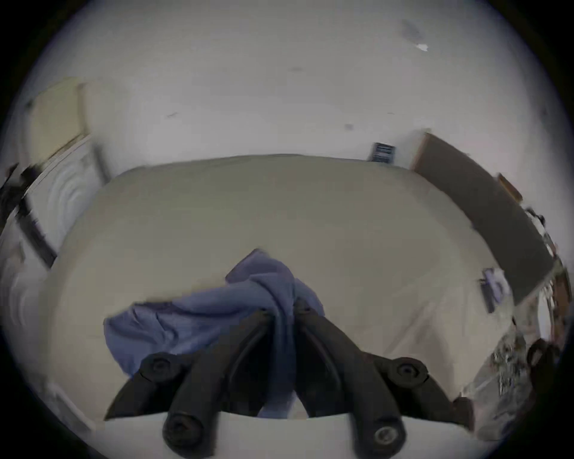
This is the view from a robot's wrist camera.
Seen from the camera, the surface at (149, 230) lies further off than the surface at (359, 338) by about 0.139 m.
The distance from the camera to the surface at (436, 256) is 0.405 m.
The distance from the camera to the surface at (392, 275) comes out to 0.359 m.
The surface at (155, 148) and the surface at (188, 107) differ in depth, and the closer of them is the surface at (188, 107).
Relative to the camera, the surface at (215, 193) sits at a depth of 0.546 m.
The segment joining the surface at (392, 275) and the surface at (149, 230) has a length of 0.679 m.
